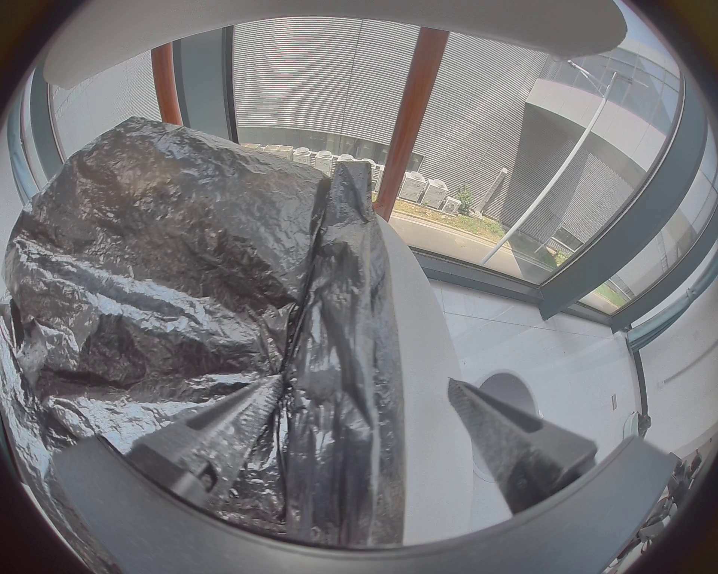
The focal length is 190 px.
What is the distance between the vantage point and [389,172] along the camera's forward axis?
0.191 m

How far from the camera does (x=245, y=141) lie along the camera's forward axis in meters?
0.434
